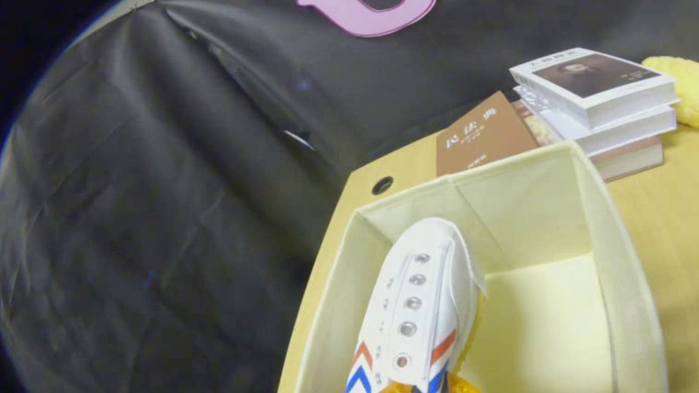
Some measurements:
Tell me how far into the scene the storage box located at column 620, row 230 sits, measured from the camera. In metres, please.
The camera is separated from the storage box located at column 620, row 230 by 0.096 metres.
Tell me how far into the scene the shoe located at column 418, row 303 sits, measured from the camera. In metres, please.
The camera is separated from the shoe located at column 418, row 303 by 0.136 metres.
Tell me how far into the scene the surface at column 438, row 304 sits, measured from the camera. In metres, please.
The camera is separated from the surface at column 438, row 304 by 0.130 metres.
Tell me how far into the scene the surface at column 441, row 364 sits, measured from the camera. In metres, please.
The camera is separated from the surface at column 441, row 364 by 0.109 metres.
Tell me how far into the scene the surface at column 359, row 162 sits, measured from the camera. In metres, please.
The camera is separated from the surface at column 359, row 162 by 0.975 metres.
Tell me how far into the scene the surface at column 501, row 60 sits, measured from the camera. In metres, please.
The camera is separated from the surface at column 501, row 60 by 0.621 metres.
